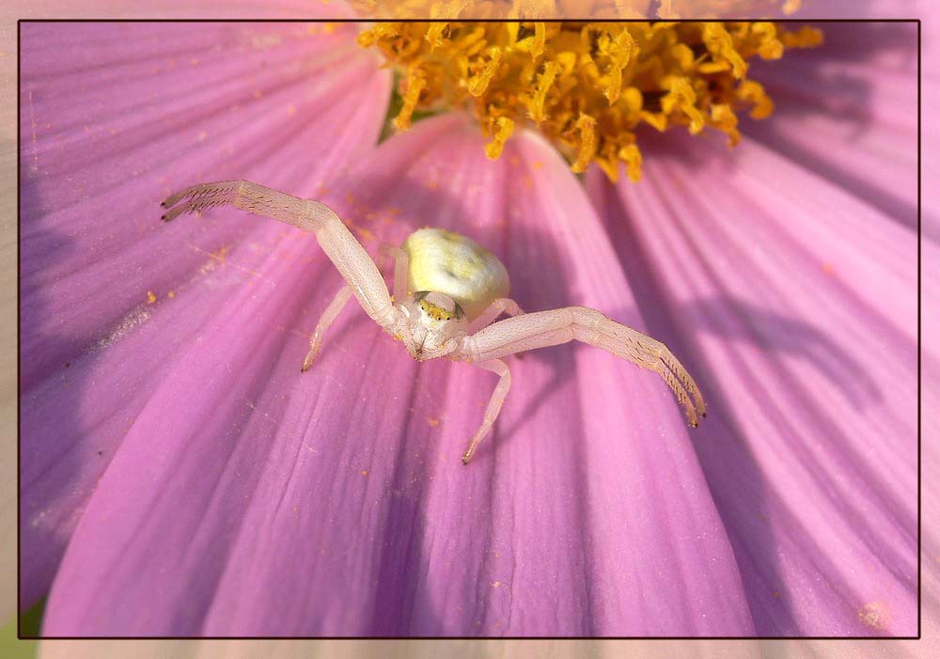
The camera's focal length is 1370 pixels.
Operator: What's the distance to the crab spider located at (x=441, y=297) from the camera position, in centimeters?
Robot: ~4.3 cm
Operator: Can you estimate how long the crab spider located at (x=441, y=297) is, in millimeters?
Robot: ~18 mm
